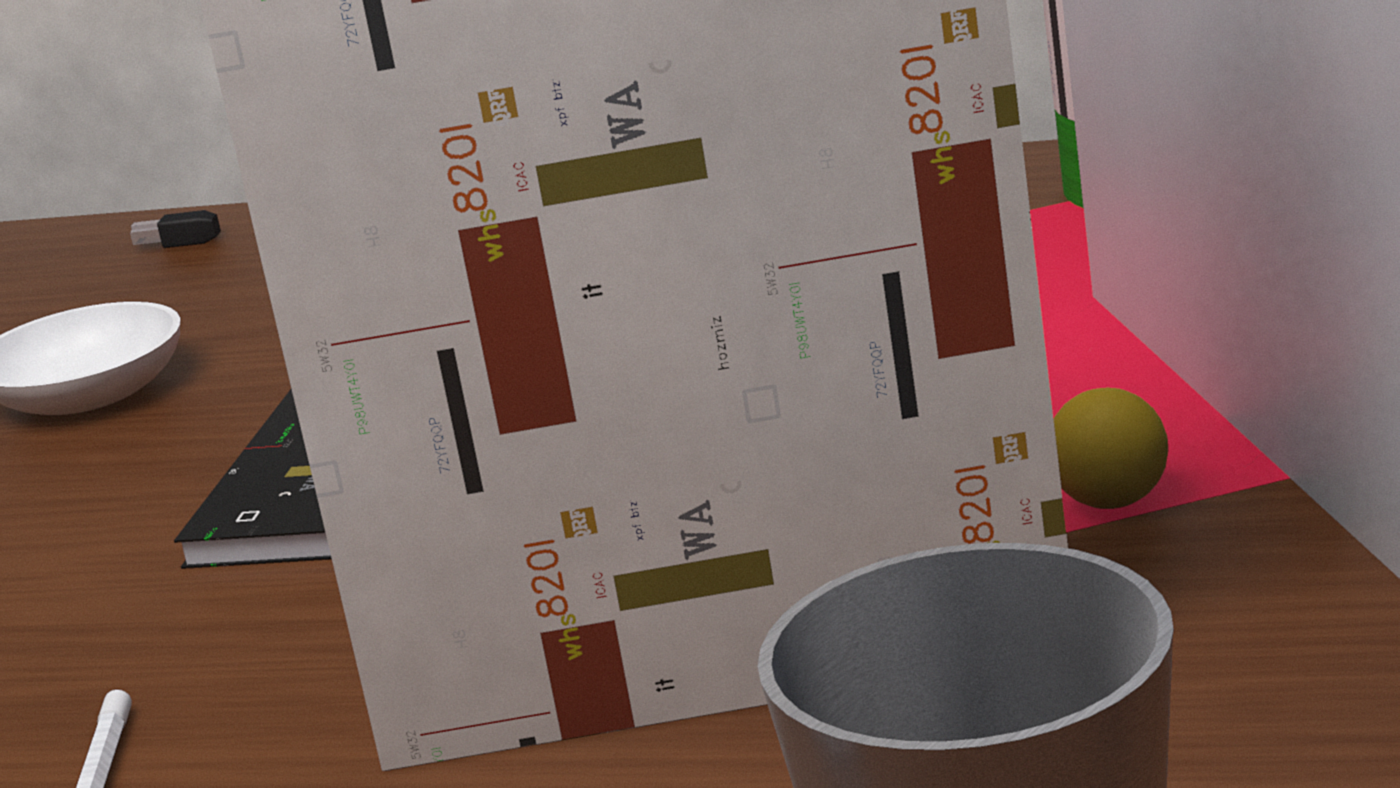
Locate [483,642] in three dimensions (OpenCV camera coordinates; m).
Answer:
(-0.063, 0.072, 0.751)

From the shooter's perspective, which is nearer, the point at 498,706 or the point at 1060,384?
the point at 498,706

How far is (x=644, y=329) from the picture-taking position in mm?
717

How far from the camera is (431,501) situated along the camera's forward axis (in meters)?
0.732

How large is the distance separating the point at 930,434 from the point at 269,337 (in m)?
0.469

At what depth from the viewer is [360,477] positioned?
728mm

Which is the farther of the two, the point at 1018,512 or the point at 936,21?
the point at 1018,512

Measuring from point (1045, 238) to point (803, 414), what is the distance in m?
0.385

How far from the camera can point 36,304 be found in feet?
4.005

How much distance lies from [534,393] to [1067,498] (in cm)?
22.2

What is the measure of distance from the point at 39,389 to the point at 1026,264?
491 mm

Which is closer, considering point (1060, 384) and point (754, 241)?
point (754, 241)

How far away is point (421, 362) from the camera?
71.6 cm

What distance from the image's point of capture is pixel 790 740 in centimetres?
54.1

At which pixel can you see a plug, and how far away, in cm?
(177, 229), 126.3 cm

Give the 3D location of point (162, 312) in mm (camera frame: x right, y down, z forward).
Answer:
(-232, -35, 1111)

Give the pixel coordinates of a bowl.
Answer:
(84, 353)

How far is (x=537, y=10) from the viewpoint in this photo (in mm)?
681

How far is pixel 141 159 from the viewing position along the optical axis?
161.6 cm
